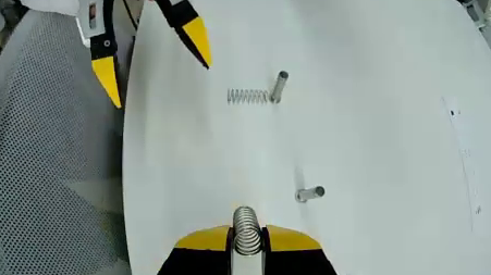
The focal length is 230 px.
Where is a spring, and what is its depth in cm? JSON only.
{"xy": [238, 96], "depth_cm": 30.3}
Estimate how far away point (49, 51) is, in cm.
19.9
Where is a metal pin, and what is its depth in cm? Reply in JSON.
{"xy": [275, 98], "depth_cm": 29.3}
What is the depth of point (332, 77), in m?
0.322
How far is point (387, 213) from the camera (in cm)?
25.0
